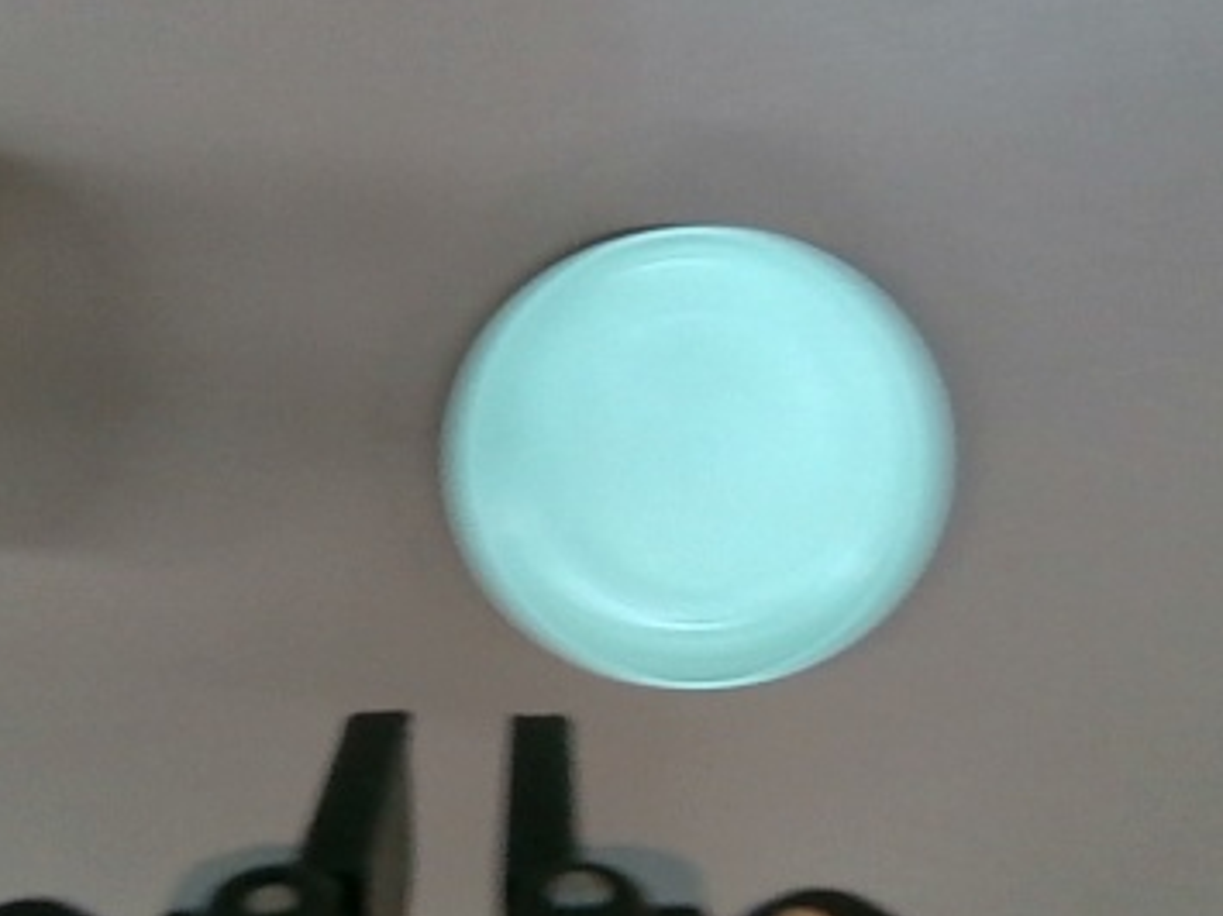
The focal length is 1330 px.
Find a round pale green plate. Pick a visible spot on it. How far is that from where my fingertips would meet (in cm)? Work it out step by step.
Where the fingertips would meet: at (469, 754), depth ~ 15.5 cm
Round pale green plate: at (694, 425), depth ~ 56.3 cm
Ahead = object depth - fingertip depth = 56.3 - 15.5 = 40.8 cm
Right of the fingertips ~ 6.9 cm
Down from the fingertips ~ 0.0 cm
Straight-line distance = sqrt(ahead**2 + right**2 + down**2) = sqrt(40.8**2 + 6.9**2 + 0.0**2) = 41.4 cm
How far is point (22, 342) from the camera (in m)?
0.58
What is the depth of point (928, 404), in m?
0.55
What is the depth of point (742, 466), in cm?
56.5
